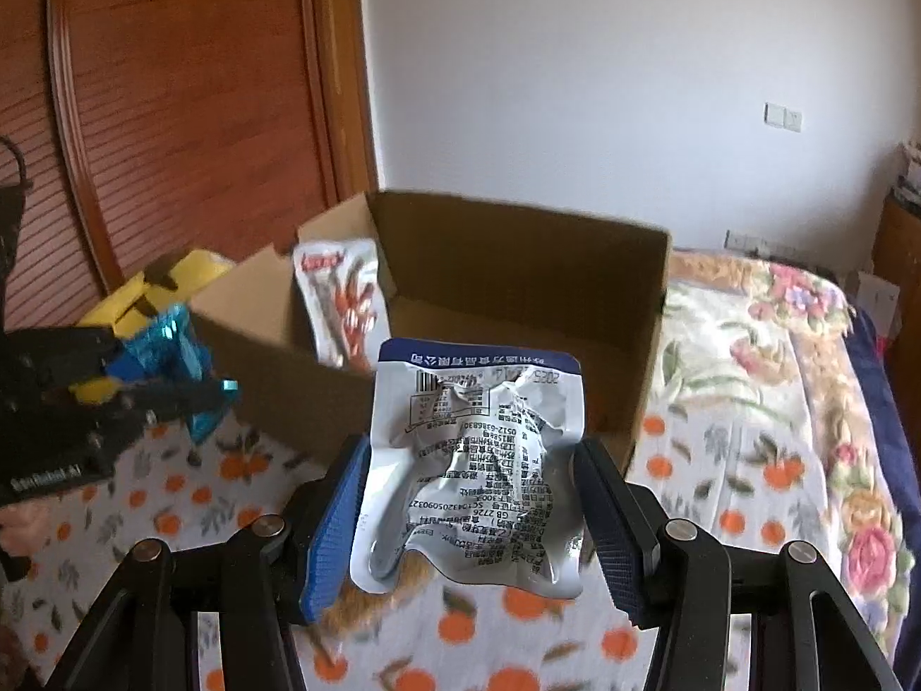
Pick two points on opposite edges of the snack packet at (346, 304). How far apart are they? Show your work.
True size ≈ 6.7 cm
Edge pixels: (307, 311), (384, 299)
Size in the image = √((384 − 307)² + (311 − 299)²) = 78 px
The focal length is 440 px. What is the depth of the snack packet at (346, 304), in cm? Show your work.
Distance = focal length × true size ÷ size in the image = 440 × 6.7 ÷ 78 = 37.8 cm
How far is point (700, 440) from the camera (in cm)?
29.8
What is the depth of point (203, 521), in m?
0.250
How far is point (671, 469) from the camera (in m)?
0.280
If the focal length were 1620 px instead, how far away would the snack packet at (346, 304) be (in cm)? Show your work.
Distance = focal length × true size ÷ size in the image = 1620 × 6.7 ÷ 78 = 139.2 cm
